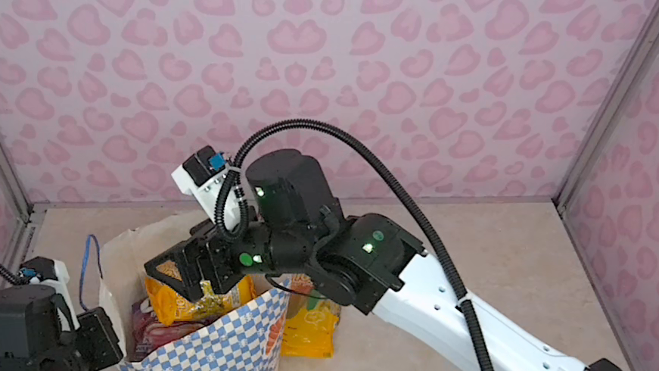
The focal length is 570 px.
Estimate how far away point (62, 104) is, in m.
1.069
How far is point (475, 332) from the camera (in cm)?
47.9
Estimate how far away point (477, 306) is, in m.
0.492
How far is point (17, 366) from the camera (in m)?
0.522
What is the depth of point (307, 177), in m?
0.508
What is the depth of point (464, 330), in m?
0.480
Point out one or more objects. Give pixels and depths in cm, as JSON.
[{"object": "purple Fox's candy bag", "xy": [147, 334], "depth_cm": 86.9}]
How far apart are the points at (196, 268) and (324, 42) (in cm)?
58.1
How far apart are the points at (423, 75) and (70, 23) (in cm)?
62.5
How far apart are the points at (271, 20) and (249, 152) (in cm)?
47.1
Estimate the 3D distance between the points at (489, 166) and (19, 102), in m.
0.954
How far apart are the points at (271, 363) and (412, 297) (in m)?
0.372
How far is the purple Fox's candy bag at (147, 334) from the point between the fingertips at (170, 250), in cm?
24.0
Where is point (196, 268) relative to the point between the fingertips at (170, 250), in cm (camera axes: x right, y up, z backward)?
4.1, -1.9, 8.4
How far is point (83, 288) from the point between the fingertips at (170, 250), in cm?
11.7
